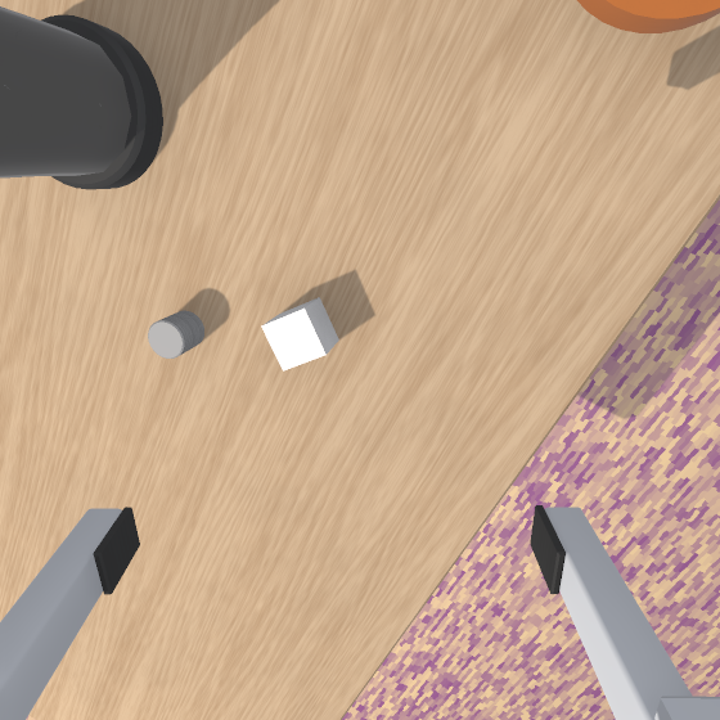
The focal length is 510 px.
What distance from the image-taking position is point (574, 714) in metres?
1.325

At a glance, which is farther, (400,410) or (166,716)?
(166,716)

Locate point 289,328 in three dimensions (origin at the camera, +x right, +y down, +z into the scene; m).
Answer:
(-0.040, -0.018, 0.295)

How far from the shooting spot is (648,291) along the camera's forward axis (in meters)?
0.275

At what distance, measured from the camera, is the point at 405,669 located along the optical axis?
1.400m

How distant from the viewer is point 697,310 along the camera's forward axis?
0.953m

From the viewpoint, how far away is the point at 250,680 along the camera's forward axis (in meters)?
0.445

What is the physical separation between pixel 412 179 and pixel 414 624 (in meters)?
1.327

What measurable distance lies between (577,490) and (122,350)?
1038mm

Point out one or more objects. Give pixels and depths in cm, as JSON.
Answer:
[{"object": "cylinder", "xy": [176, 334], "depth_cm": 31.6}, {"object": "cube", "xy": [301, 334], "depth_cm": 29.5}]

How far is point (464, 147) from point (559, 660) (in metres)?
1.398

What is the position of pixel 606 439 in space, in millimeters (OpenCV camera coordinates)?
(514, 165, 1070)

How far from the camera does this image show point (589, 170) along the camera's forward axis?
10.34 inches

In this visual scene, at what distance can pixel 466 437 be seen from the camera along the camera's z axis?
326 millimetres

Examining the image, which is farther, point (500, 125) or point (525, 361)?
point (525, 361)

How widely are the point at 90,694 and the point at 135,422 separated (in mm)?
322

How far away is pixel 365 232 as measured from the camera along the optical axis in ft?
0.976
